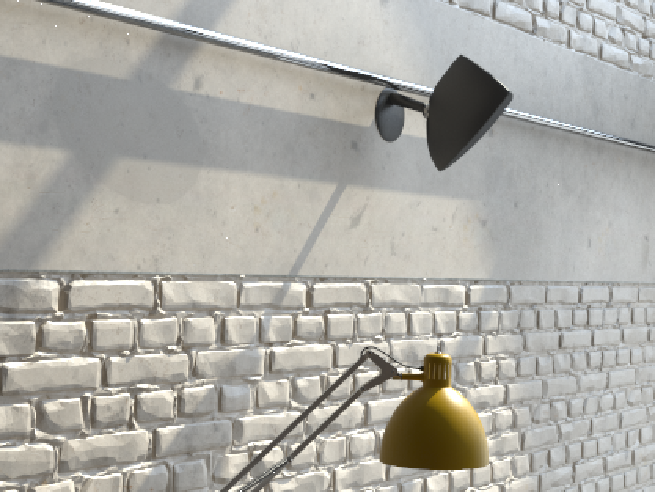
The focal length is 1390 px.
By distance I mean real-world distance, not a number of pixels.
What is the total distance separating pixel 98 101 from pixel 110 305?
405 millimetres

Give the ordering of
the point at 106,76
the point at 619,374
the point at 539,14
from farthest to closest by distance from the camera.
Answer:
1. the point at 619,374
2. the point at 539,14
3. the point at 106,76

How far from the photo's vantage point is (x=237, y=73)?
3.13 metres

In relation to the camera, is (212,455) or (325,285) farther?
(325,285)

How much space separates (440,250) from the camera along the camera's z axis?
12.8 feet

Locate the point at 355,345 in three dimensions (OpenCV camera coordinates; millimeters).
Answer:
(74, 253, 3562)

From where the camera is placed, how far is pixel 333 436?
11.5ft

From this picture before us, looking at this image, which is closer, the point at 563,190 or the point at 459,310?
the point at 459,310

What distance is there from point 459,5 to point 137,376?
1645mm

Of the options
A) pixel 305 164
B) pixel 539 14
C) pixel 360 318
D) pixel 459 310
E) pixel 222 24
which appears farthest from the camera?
pixel 539 14

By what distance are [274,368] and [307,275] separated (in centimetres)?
25

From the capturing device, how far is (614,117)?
16.2ft

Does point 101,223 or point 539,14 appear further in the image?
point 539,14

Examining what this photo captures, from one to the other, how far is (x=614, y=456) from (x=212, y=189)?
2.51 m

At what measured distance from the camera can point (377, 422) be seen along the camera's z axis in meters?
3.66

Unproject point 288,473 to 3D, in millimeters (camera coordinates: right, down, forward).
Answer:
(-91, 541, 3334)

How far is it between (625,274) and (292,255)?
6.92 ft

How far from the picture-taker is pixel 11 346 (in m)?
2.61

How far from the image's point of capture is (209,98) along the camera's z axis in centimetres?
305

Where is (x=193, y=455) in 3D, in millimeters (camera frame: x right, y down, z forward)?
(-286, 451, 3050)

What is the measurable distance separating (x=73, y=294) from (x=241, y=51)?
690mm

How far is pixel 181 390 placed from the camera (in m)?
3.01

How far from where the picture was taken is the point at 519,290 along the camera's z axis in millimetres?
4335
